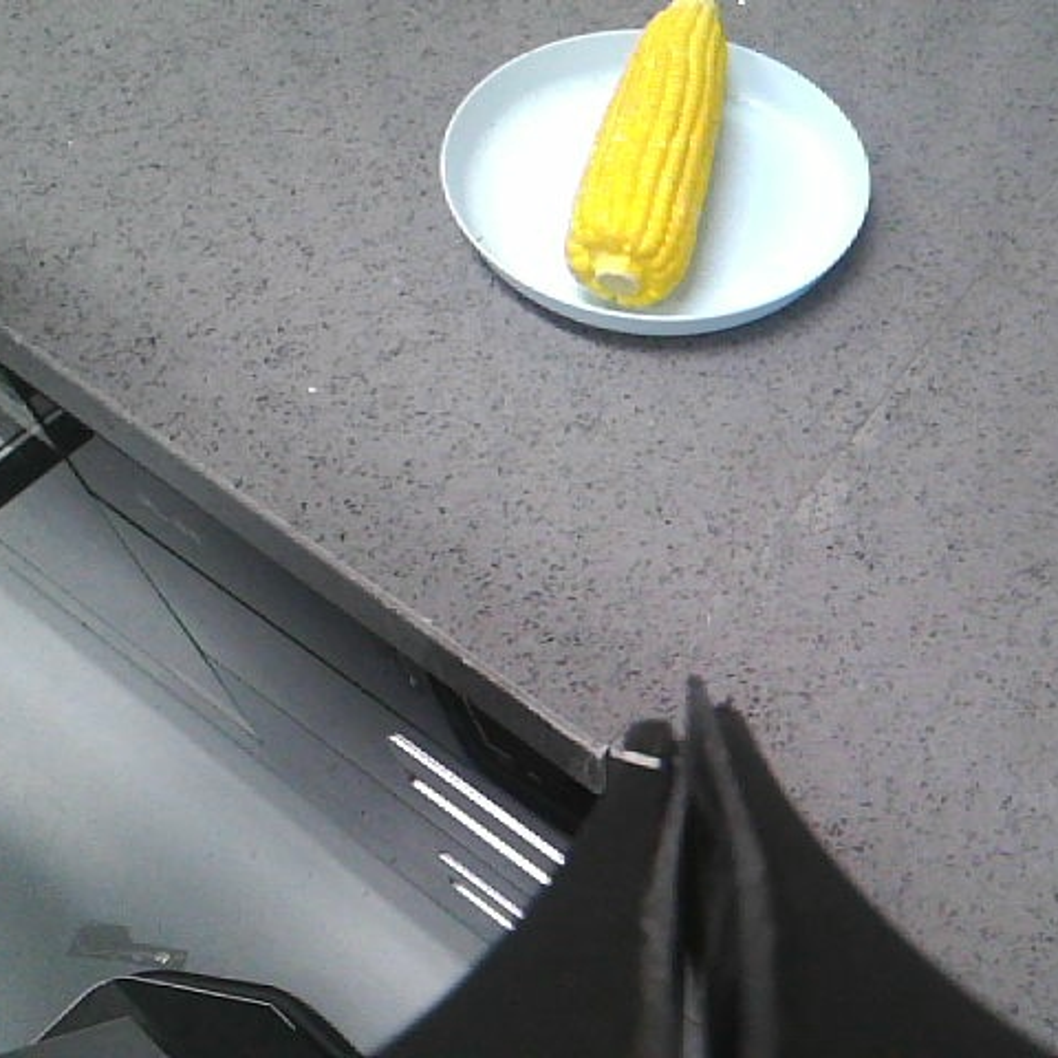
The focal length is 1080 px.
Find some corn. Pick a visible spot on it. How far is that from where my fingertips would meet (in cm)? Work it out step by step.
Where the fingertips would meet: pixel (699, 801), depth ~ 11.7 cm
Corn: pixel (638, 210), depth ~ 41.6 cm
Ahead = object depth - fingertip depth = 41.6 - 11.7 = 29.9 cm
Right of the fingertips ~ -1.6 cm
Down from the fingertips ~ -14.4 cm
Straight-line distance = sqrt(ahead**2 + right**2 + down**2) = sqrt(29.9**2 + (-1.6)**2 + (-14.4)**2) = 33.2 cm
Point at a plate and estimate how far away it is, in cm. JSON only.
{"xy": [790, 188], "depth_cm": 49.0}
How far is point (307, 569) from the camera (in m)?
0.39
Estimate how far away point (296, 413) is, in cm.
40.8
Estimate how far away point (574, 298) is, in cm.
44.1
